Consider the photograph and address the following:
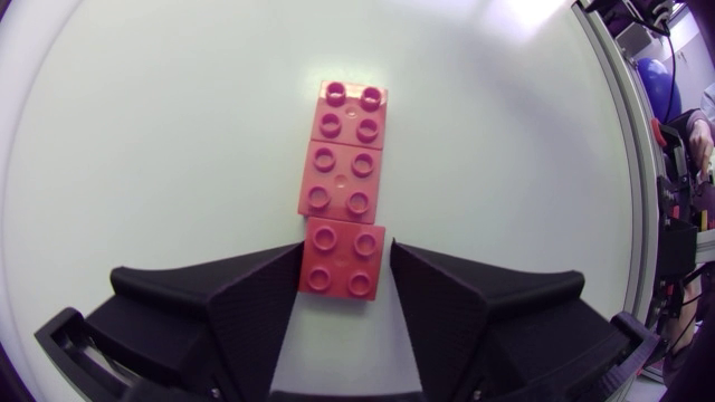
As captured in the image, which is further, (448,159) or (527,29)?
(527,29)

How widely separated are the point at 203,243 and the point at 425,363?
116mm

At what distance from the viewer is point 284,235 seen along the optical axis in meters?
0.116

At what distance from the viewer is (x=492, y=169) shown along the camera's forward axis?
127 millimetres

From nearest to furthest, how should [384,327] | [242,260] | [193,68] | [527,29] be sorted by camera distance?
1. [242,260]
2. [384,327]
3. [193,68]
4. [527,29]

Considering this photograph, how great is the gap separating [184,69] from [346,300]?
0.559 feet

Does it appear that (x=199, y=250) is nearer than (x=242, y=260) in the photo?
No

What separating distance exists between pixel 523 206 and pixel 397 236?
8.2 centimetres

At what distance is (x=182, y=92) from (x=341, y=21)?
11.2cm

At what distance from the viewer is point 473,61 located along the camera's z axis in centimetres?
14.2

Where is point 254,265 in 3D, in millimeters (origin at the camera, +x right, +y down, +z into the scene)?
(-30, 27, 76)

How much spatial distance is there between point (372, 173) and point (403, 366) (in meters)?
0.105

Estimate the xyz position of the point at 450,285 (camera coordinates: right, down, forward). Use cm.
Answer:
(3.1, 3.1, 6.6)

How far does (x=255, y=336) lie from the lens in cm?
6.8

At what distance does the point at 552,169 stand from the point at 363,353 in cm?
16.3

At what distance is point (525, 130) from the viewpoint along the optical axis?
0.134m

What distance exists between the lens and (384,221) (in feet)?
0.391

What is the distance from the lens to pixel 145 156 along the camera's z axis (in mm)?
120

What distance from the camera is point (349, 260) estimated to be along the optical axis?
122mm

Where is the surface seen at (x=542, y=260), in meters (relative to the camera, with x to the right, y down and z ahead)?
(0.123, 0.049, 0.118)

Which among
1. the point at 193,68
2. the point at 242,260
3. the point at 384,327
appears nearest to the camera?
the point at 242,260

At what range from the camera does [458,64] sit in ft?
0.461

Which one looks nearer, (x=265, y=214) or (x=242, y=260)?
(x=242, y=260)
